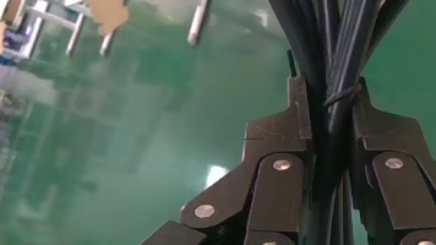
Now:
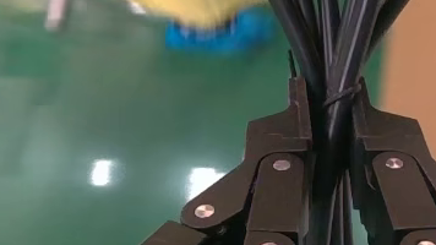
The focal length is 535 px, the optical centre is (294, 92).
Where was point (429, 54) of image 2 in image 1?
out of view
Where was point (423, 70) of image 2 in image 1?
out of view
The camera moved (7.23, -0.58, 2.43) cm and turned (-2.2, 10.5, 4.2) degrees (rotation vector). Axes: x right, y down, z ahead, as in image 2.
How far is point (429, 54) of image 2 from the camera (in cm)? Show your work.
Same point in image 1: out of view, so can't triangulate
Depth ≈ 57.8 cm
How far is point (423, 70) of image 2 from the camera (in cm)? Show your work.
Same point in image 1: out of view, so can't triangulate
Depth ≈ 58.4 cm
